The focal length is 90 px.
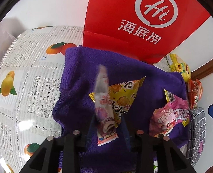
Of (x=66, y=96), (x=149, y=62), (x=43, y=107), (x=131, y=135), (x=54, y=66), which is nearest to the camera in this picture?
(x=131, y=135)

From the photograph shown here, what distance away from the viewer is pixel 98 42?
0.611 ft

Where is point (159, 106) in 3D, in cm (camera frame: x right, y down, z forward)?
(13.2, 4.9, 18.9)

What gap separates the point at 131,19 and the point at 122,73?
0.112m

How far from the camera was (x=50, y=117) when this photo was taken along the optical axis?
122 mm

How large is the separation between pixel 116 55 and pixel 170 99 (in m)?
0.161

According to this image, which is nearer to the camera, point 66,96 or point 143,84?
point 66,96

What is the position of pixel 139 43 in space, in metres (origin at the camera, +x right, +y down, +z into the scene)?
(0.074, -0.098, 0.174)

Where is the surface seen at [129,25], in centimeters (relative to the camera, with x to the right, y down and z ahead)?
(4.3, -11.6, 13.6)

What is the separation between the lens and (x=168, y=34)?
0.131 meters

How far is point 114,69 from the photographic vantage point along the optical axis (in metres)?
0.176

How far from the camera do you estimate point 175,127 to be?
0.593ft

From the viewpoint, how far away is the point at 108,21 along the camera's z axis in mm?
134

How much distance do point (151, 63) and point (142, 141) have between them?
24.9cm

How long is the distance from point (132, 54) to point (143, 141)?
20.4 cm

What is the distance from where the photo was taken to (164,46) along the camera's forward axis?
166 mm

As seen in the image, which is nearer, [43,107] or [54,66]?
[43,107]

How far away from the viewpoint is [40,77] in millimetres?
143

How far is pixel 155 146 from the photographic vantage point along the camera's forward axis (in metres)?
0.058

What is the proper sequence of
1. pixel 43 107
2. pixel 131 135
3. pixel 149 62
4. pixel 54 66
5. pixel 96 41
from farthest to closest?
pixel 149 62, pixel 96 41, pixel 54 66, pixel 43 107, pixel 131 135

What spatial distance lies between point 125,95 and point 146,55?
15.4 centimetres

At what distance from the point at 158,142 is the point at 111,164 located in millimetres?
86

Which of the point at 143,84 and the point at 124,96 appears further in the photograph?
the point at 143,84
